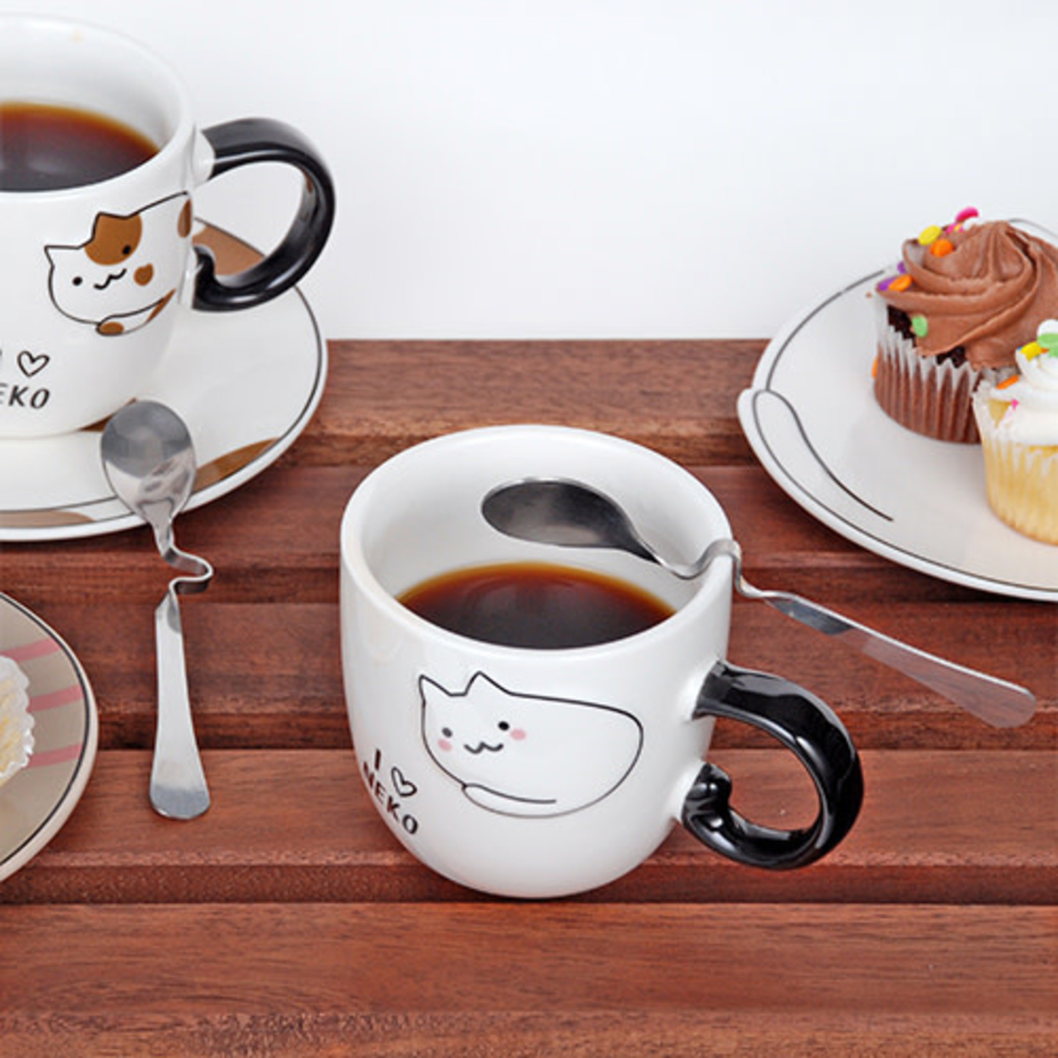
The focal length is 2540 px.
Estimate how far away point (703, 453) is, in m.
0.68
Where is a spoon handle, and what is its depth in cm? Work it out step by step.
Position in the image: (913, 661)
Edges: (741, 583), (1030, 716)
Size in pixels = √((1030 - 741)² + (716 - 583)²) = 318 px
Actual size ≈ 6.9 cm
Depth = focal length · actual size / size in pixels = 2540 · 6.9 / 318 = 55.1 cm
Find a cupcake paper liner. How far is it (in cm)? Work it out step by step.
Position in the image: (926, 386)
Edges: (877, 331), (978, 438)
Size in pixels = √((978 - 877)² + (438 - 331)²) = 147 px
Actual size ≈ 3.9 cm
Depth = focal length · actual size / size in pixels = 2540 · 3.9 / 147 = 67.4 cm
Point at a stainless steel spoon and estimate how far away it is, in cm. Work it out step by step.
Position in the image: (613, 529)
Edges: (494, 491), (1032, 711)
Size in pixels = √((1032 - 494)² + (711 - 491)²) = 581 px
Actual size ≈ 12.8 cm
Depth = focal length · actual size / size in pixels = 2540 · 12.8 / 581 = 56.0 cm
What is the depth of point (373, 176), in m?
0.77
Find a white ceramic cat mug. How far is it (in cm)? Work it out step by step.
Position in the image: (556, 675)
Edges: (349, 501), (798, 866)
Size in pixels = √((798 - 349)² + (866 - 501)²) = 579 px
Actual size ≈ 12.0 cm
Depth = focal length · actual size / size in pixels = 2540 · 12.0 / 579 = 52.6 cm
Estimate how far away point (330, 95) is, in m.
0.79
